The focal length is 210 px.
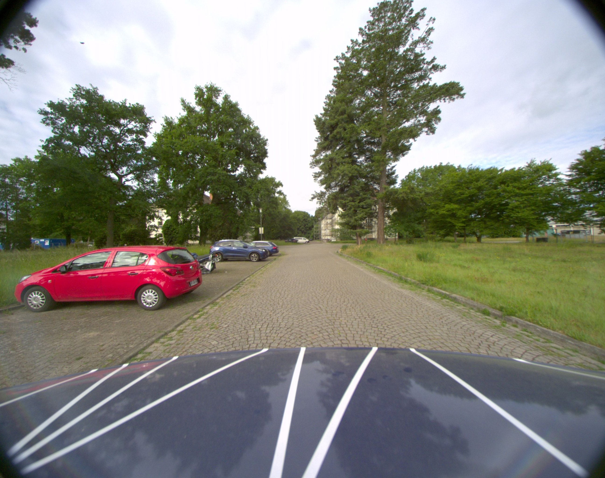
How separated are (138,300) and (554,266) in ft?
50.4

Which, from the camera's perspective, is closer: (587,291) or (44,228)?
(587,291)

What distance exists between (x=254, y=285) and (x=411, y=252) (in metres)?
11.6

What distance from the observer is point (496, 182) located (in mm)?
28331

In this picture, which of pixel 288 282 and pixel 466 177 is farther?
pixel 466 177

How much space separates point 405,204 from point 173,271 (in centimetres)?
2372

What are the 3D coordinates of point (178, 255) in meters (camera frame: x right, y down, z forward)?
(-3.39, 0.38, 5.77)

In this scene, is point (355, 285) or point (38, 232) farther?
point (38, 232)

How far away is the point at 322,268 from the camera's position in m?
11.1

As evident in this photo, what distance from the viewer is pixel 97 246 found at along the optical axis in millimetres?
30528

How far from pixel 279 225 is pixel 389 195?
173 ft

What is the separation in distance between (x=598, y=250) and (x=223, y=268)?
85.9 ft

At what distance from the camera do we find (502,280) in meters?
6.84

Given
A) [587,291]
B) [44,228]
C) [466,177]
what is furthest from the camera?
[44,228]

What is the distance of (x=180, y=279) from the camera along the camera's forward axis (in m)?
5.21

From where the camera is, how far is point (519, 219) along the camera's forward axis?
92.2 feet

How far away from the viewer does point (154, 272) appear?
4.89m

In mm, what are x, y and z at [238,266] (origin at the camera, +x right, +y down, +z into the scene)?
(-4208, 1596, 13676)

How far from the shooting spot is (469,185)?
2929cm

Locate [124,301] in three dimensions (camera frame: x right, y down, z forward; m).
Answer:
(-4.03, 1.35, 4.77)

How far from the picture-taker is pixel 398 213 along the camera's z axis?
26.7 metres

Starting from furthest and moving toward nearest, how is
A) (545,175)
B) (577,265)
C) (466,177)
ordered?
(466,177), (545,175), (577,265)

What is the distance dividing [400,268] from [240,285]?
7047 mm
